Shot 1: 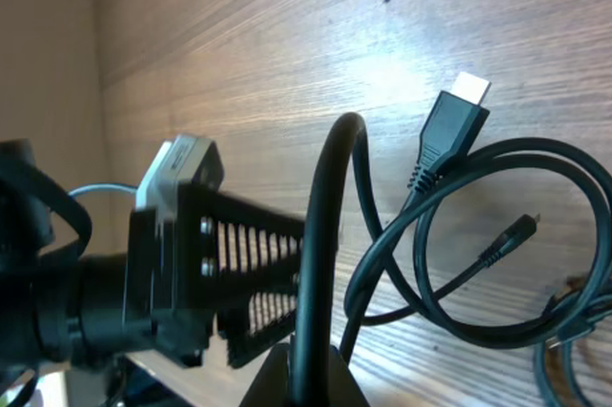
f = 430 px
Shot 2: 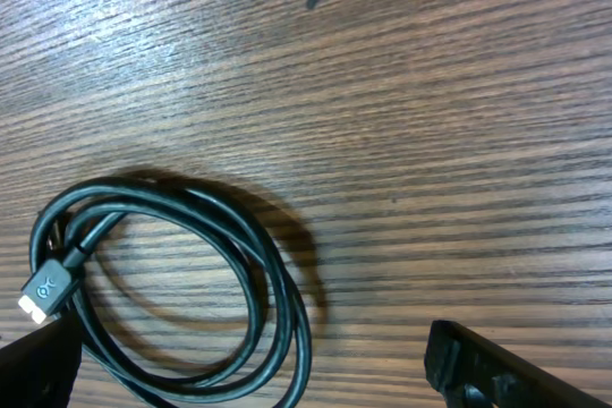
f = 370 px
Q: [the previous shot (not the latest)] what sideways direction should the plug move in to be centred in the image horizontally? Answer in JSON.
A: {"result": "left"}
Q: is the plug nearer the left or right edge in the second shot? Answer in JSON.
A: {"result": "left"}
